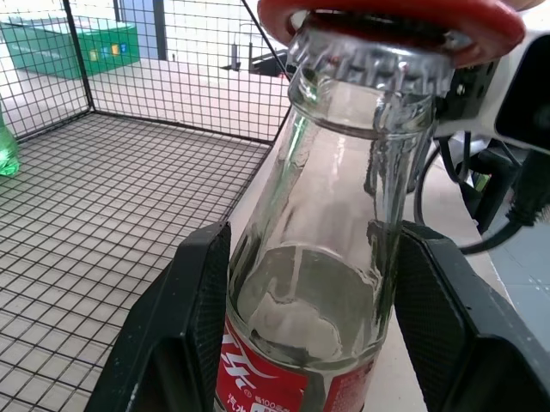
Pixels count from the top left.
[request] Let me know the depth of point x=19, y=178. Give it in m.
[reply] 0.318 m
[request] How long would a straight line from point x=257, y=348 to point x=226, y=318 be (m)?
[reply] 0.013 m
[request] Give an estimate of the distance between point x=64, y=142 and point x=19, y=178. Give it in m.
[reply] 0.085 m
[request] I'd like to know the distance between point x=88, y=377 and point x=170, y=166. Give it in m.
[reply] 0.231 m
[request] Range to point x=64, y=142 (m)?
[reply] 0.388 m
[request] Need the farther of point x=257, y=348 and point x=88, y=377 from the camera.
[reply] point x=88, y=377
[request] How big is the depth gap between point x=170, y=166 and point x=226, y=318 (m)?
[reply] 0.263 m
